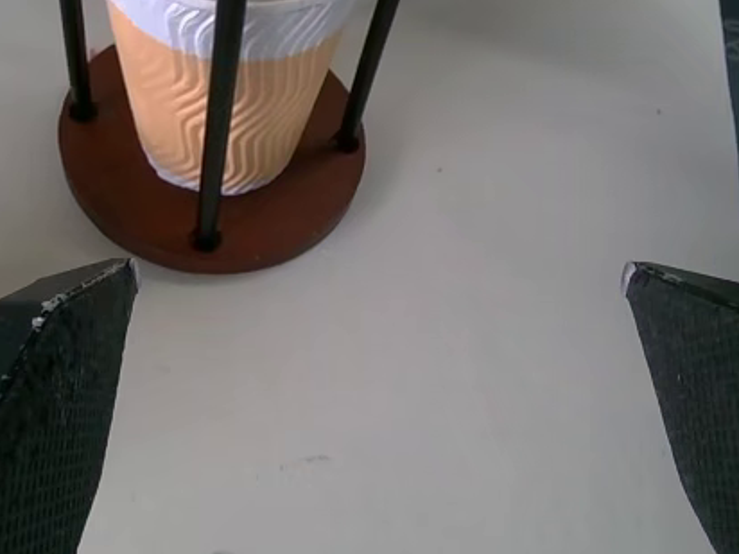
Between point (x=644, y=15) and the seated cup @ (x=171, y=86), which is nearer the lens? the seated cup @ (x=171, y=86)
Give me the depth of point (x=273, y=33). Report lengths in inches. around 6 inches
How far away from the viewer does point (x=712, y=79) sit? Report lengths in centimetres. around 32 centimetres
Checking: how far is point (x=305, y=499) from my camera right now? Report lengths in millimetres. around 195 millimetres
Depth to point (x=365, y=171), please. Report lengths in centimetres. around 25 centimetres
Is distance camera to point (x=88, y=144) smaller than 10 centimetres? no
